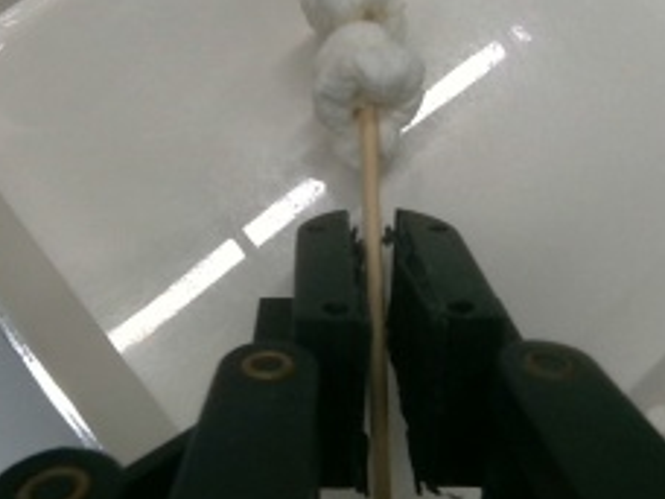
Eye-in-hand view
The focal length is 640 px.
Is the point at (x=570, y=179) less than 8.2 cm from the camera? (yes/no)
no
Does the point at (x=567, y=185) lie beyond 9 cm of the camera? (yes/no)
yes
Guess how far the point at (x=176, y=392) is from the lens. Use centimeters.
about 11.0 cm
